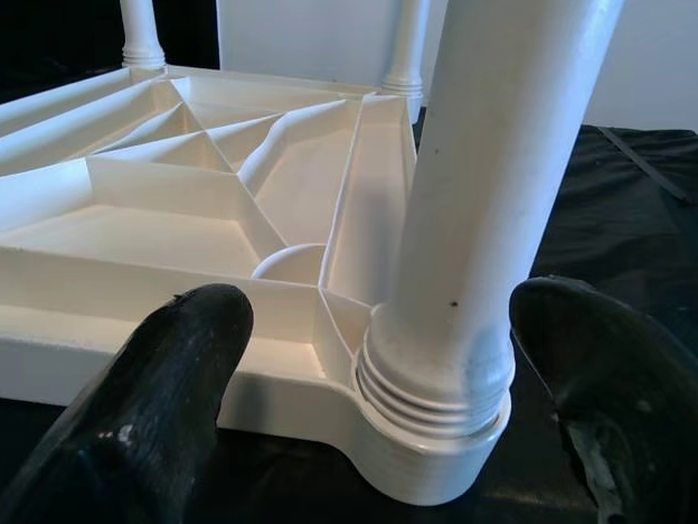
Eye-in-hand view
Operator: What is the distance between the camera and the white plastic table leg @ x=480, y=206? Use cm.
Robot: 10.7 centimetres
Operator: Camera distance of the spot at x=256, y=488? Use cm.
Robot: 16.0 centimetres
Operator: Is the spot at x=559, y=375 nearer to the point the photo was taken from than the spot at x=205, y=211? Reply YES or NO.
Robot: YES
